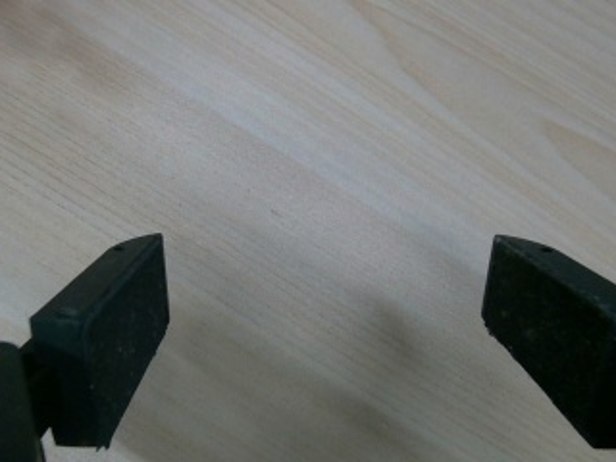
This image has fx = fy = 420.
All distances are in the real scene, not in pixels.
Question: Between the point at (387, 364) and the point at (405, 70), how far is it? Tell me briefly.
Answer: approx 98 millimeters

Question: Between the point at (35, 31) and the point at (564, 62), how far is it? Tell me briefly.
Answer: approx 185 millimeters

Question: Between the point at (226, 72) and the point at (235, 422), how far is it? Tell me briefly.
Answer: approx 104 millimeters

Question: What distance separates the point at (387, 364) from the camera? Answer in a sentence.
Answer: I'd estimate 117 millimeters.

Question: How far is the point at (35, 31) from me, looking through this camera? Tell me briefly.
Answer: Maybe 125 millimeters.

